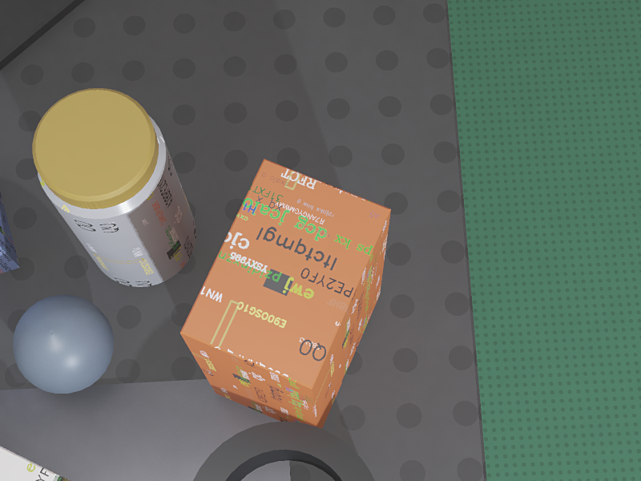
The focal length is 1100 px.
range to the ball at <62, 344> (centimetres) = 61
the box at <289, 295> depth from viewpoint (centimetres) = 51
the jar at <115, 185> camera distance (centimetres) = 54
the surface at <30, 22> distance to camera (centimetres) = 72
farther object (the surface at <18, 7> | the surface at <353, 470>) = surface at <18, 7>
